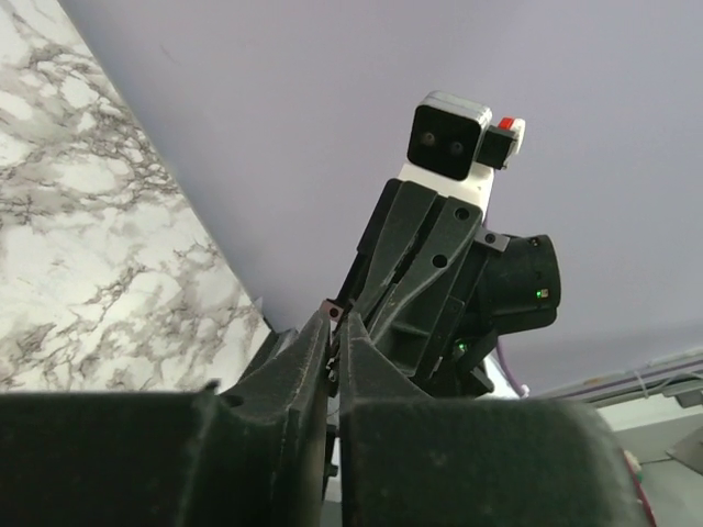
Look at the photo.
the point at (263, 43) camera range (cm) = 60.2
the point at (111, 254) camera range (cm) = 50.4
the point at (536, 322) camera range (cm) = 31.4
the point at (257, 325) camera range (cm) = 71.3
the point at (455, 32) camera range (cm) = 55.6
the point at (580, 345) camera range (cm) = 71.6
